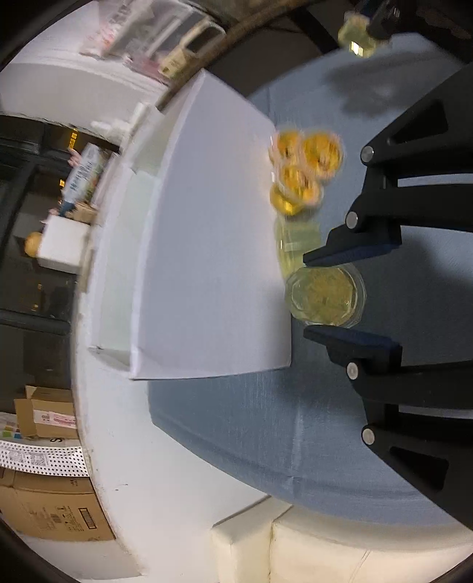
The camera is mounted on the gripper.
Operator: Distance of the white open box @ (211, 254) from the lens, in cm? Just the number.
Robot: 12.0
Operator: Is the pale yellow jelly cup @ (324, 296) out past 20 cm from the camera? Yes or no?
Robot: No.
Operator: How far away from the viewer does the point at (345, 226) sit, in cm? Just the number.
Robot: 8.4
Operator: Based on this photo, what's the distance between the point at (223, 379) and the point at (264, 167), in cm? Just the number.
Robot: 20.8
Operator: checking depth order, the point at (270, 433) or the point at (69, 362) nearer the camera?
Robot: point at (270, 433)
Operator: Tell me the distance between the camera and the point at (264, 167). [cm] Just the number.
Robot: 17.9
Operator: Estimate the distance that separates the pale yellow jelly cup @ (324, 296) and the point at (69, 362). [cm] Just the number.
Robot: 95.7
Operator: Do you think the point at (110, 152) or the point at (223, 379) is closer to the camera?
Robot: point at (223, 379)
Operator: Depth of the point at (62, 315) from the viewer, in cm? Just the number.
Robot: 66.3
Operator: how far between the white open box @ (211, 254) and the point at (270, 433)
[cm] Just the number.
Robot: 15.2
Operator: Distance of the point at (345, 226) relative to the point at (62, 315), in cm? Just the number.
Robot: 100.0
